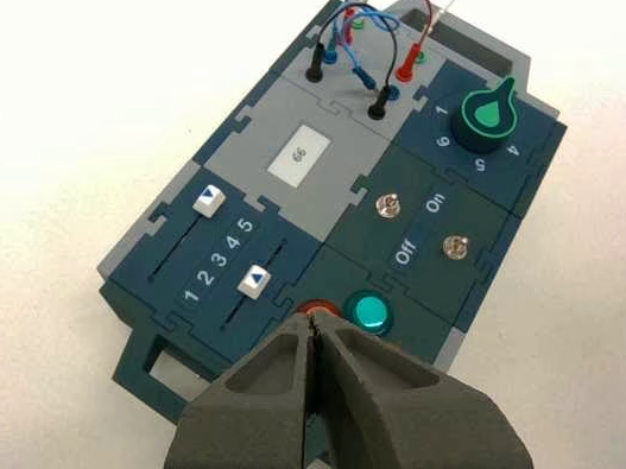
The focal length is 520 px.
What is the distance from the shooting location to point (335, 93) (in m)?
0.398

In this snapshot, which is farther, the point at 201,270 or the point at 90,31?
the point at 90,31

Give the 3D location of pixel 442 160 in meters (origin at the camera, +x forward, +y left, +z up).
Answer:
(0.388, -0.095, 0.054)

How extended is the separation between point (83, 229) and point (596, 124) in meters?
0.506

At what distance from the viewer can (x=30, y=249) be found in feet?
1.309

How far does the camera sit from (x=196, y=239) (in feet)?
1.093

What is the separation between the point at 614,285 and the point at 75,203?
1.559 ft

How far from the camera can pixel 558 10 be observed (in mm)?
603

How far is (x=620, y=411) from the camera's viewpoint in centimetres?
42.7

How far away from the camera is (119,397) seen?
368 mm

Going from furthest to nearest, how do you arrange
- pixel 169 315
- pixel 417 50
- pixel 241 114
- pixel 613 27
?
1. pixel 613 27
2. pixel 417 50
3. pixel 241 114
4. pixel 169 315

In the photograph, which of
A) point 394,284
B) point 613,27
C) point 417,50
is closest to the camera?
point 394,284

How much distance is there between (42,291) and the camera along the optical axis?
388 millimetres

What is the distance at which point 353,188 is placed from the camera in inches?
14.48

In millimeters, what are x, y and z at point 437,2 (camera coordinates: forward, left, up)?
(579, -136, 255)

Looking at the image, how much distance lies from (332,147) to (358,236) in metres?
0.072

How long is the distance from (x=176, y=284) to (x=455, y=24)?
31.8 centimetres

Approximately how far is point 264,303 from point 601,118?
427 millimetres

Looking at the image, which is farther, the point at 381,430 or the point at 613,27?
the point at 613,27

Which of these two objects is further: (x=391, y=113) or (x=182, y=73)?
(x=182, y=73)

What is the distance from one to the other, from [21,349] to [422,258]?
0.301 metres

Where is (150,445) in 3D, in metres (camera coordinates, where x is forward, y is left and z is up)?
(0.359, 0.117, -0.153)

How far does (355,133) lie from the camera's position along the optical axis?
1.268ft
